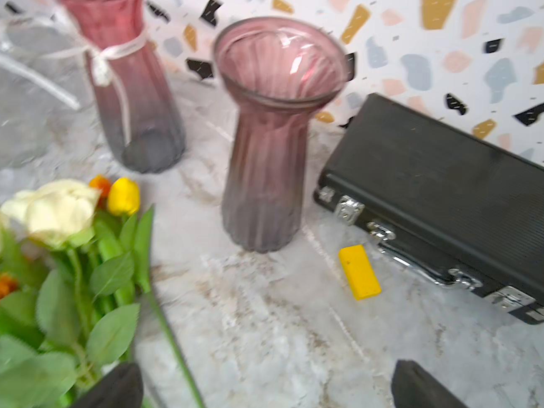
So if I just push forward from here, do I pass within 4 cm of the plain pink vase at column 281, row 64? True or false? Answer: false
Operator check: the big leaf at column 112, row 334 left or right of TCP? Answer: left
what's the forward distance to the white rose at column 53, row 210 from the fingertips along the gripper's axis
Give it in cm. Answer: roughly 18 cm
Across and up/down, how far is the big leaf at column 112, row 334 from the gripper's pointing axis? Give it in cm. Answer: left 14 cm, then down 11 cm
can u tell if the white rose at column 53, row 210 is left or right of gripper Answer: left
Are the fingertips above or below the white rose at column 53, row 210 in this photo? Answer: below
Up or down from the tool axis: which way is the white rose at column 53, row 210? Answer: down
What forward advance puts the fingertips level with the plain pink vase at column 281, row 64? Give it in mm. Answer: roughly 184 mm
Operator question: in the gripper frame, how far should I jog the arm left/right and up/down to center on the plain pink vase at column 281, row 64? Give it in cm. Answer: right 1 cm, then up 9 cm
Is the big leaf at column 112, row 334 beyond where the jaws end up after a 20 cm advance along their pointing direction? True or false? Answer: false
